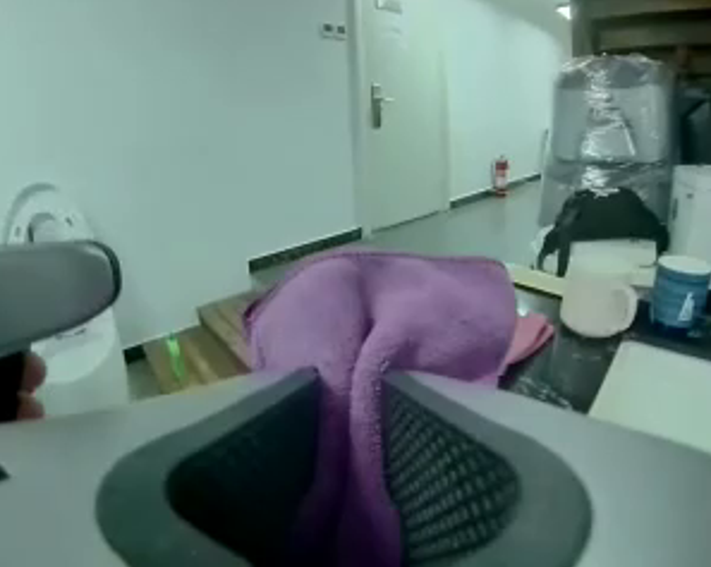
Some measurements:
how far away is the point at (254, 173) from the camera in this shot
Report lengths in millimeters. 1972 mm or so.
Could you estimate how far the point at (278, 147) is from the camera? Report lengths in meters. Roughly 2.015 m from the viewpoint.
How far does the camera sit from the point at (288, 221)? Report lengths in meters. It's about 2.230 m away.
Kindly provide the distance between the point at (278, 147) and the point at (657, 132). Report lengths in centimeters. 190.9 cm
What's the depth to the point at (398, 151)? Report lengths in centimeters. Estimated at 267.1 cm.
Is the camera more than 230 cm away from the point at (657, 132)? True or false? False
